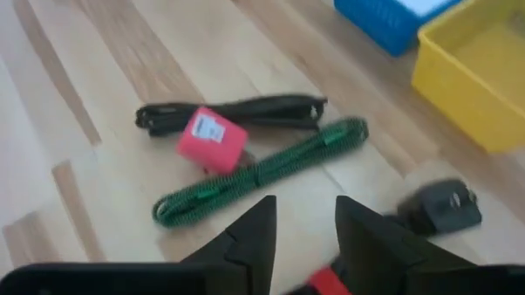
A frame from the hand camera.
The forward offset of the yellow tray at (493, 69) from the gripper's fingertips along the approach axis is 18.0 centimeters.
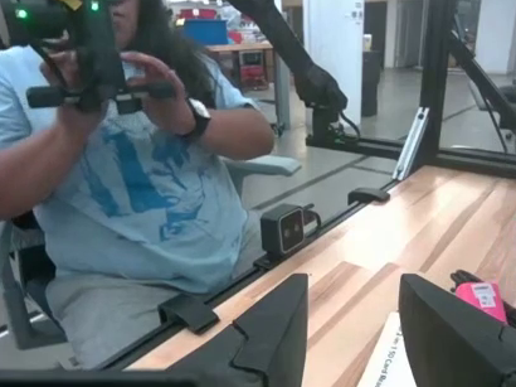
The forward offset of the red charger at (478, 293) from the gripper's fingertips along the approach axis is 19.2 centimeters.
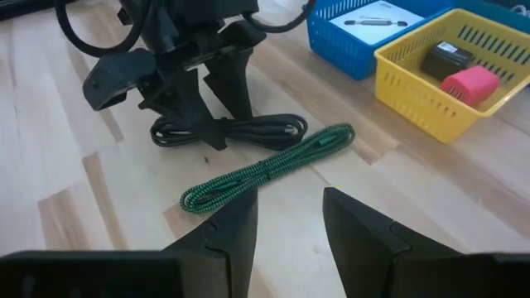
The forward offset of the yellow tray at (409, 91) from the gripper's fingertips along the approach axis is 16.6 centimeters.
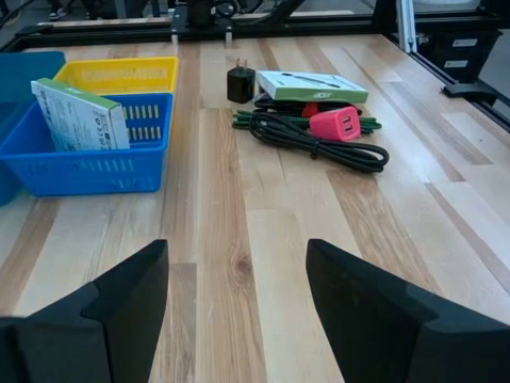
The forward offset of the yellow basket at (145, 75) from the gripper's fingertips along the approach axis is 40.7 centimeters.
